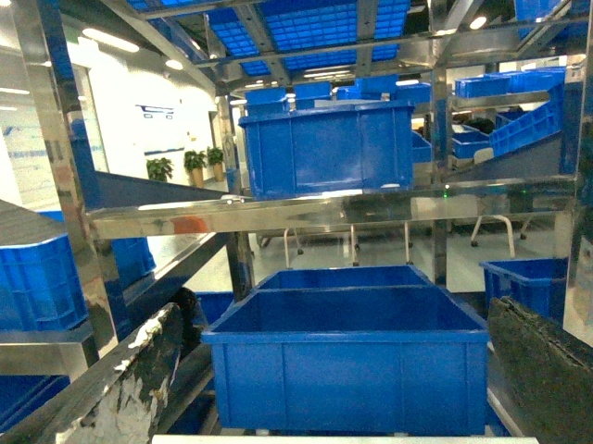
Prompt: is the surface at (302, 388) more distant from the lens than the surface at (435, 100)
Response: nope

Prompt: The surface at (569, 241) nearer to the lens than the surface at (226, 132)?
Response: yep

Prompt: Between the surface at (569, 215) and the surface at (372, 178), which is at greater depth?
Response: The surface at (372, 178) lies farther out.

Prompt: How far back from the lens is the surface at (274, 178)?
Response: Depth: 30.6 inches.

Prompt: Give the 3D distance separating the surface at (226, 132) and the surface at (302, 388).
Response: Estimated: 31.9 inches.

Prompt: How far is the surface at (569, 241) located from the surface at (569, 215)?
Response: approx 1.2 inches

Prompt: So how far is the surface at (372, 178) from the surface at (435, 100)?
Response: Approximately 19.5 inches.

